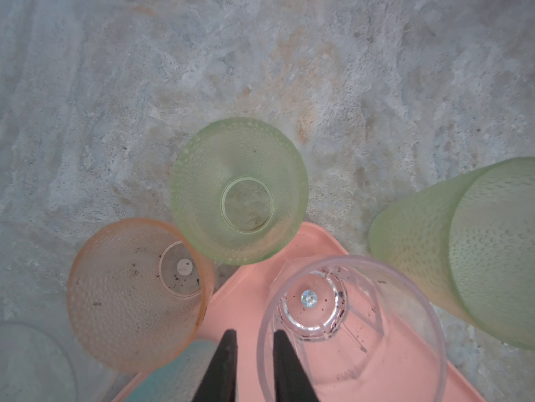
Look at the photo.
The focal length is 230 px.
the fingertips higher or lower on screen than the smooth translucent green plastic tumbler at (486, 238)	lower
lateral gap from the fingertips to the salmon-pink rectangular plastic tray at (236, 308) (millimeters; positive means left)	16
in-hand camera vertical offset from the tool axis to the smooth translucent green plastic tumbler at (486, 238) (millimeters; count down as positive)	-34
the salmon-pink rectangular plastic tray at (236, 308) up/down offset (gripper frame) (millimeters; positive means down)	67
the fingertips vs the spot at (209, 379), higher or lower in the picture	higher
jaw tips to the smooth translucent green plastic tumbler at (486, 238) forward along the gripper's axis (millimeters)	20
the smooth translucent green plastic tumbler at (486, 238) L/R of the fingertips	right
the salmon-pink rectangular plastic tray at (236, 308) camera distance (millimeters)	193
